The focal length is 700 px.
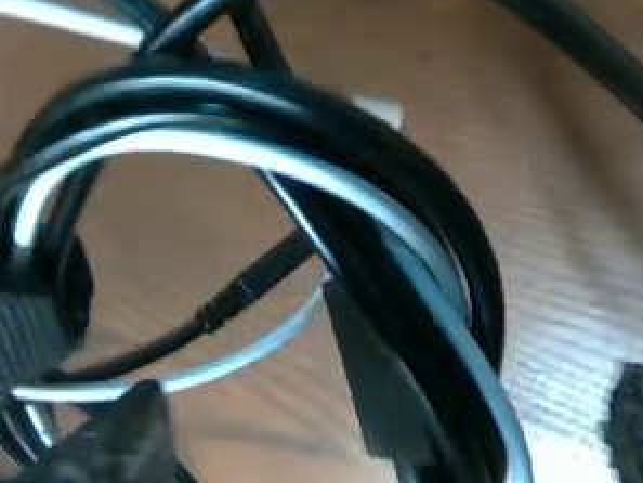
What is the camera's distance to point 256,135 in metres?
0.104

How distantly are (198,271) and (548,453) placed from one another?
0.181 metres

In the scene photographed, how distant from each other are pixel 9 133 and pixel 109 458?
16.44 inches

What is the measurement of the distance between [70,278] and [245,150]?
0.045m

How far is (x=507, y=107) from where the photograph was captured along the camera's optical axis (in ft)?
0.764

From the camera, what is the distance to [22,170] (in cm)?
11.4

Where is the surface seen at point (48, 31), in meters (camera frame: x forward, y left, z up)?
(0.414, 0.158, 0.123)

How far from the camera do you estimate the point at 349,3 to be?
0.273 meters

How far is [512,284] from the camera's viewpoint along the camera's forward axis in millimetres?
236

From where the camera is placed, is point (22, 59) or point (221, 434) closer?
point (221, 434)

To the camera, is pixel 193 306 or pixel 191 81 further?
pixel 193 306

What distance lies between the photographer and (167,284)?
35.5cm

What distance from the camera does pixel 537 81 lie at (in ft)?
0.739

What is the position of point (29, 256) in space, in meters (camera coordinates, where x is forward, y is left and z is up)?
(0.122, 0.048, -0.002)

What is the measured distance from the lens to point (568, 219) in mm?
222

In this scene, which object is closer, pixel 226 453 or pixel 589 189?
pixel 589 189

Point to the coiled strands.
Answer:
(414,273)

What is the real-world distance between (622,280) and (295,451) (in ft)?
0.521
